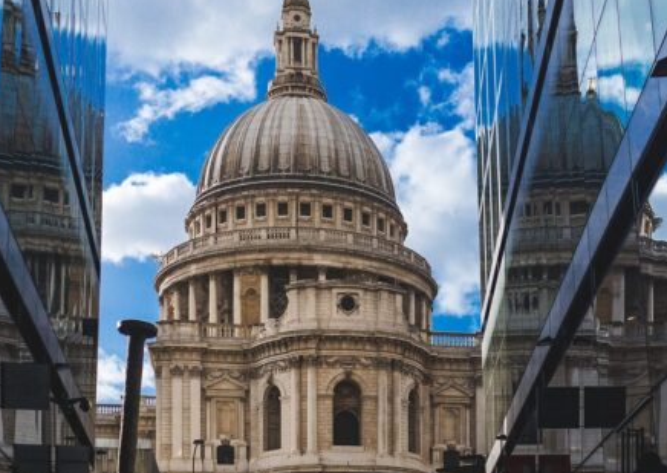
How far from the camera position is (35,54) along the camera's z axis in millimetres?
25461

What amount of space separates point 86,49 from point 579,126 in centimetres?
1570

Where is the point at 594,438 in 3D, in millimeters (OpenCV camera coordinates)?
(3346, 2591, 21719)

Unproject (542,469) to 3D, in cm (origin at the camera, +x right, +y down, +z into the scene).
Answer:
(342, 381, 2769)

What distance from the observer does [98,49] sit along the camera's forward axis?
130ft

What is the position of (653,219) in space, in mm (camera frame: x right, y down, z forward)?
(3177, -166, 16826)

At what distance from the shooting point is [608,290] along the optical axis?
66.2 feet

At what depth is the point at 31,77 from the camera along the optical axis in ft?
81.7

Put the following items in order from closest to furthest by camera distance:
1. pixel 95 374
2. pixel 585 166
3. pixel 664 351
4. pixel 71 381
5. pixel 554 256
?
pixel 664 351, pixel 585 166, pixel 554 256, pixel 71 381, pixel 95 374

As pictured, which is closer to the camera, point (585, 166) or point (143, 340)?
point (585, 166)

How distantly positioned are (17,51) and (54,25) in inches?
194

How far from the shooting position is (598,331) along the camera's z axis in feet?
70.0

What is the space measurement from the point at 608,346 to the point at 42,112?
10458mm

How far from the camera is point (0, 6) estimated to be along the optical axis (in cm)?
2144

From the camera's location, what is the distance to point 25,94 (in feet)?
79.7

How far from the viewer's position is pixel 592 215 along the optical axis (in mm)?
21300

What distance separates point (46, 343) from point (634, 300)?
12.7 m

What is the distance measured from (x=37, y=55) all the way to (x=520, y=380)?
1233 cm

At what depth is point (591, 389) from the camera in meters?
21.6

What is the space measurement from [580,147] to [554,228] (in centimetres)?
357

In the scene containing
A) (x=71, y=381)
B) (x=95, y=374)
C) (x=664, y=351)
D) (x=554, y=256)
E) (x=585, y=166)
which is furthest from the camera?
(x=95, y=374)

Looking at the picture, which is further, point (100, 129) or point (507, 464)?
point (100, 129)

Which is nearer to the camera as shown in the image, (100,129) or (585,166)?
(585,166)
